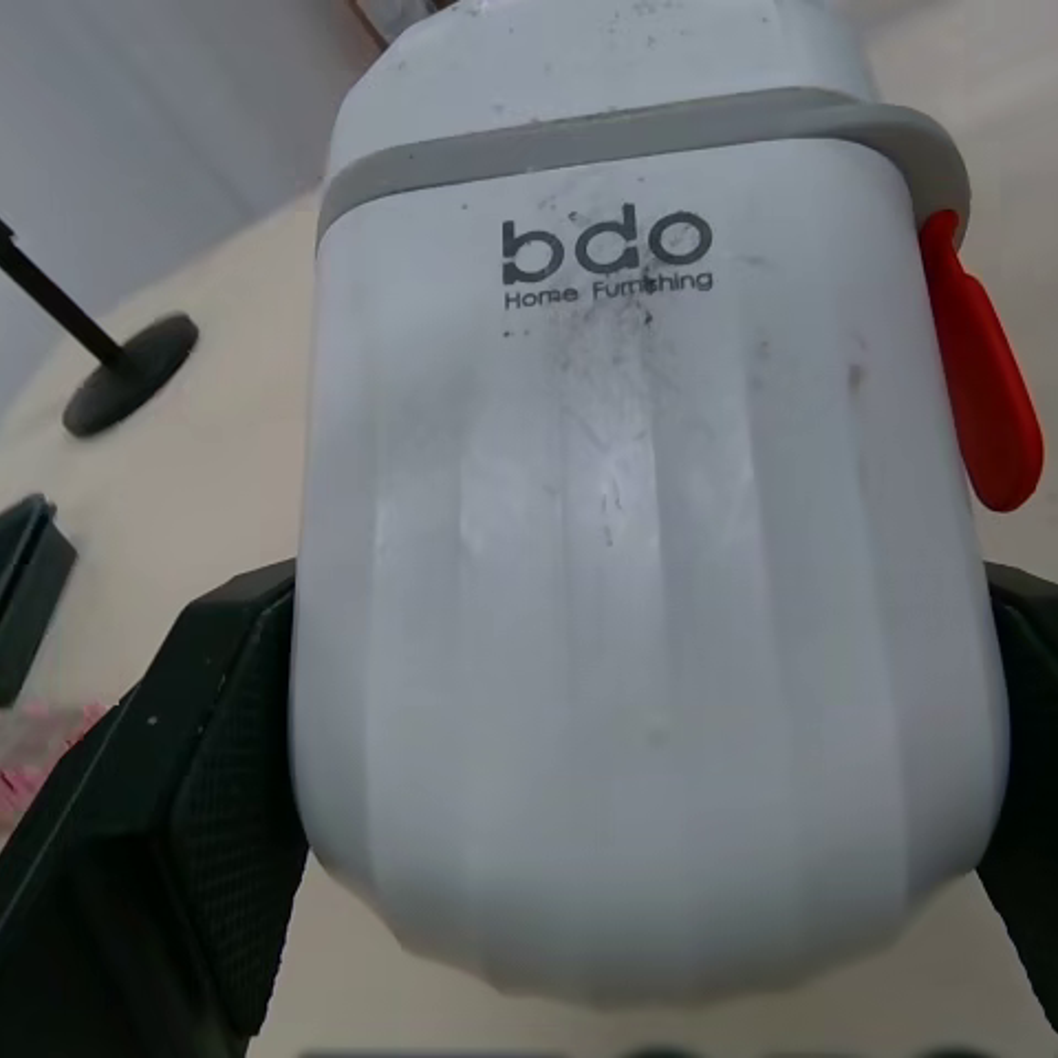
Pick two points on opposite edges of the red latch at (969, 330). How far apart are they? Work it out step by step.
Actual span ≈ 3.2 cm
Endpoints: (936, 214), (1020, 506)
Span in pixels = sqrt((1020 - 936)^2 + (506 - 214)^2) = 304 px
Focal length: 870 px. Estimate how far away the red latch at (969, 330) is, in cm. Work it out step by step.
Depth = focal length * actual span / span in pixels = 870 * 3.2 / 304 = 9.2 cm
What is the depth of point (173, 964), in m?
0.062
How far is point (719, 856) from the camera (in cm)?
6.3
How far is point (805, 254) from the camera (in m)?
0.077
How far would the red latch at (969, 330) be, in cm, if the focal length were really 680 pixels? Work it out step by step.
Depth = focal length * actual span / span in pixels = 680 * 3.2 / 304 = 7.2 cm
